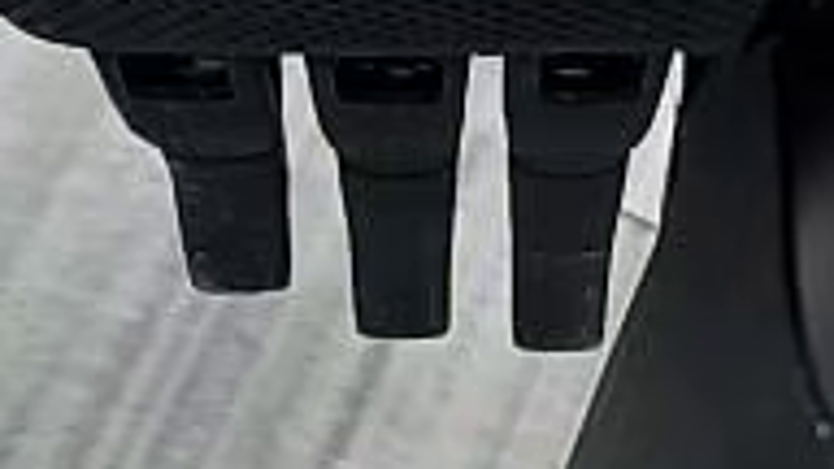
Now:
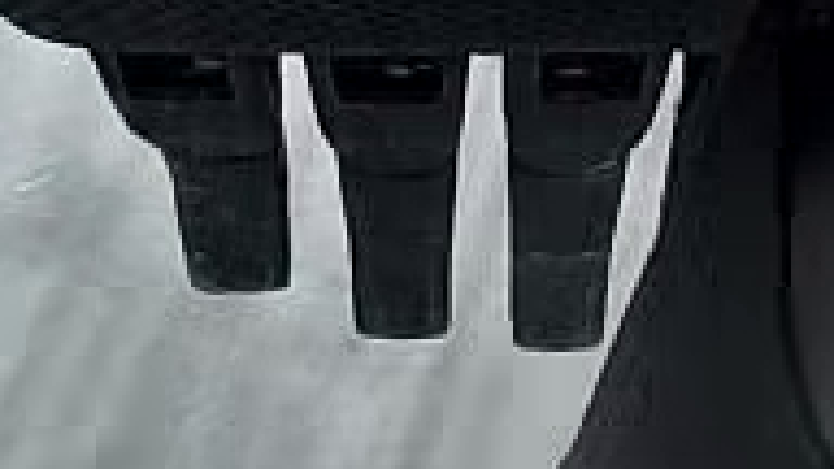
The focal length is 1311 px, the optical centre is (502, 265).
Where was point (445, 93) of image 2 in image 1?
on the gripper
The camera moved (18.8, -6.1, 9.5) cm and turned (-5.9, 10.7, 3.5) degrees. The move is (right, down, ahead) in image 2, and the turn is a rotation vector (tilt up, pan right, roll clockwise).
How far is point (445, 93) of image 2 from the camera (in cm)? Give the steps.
In image 1: it moves with the camera, so can't triangulate
Estimated depth ≈ 14.1 cm
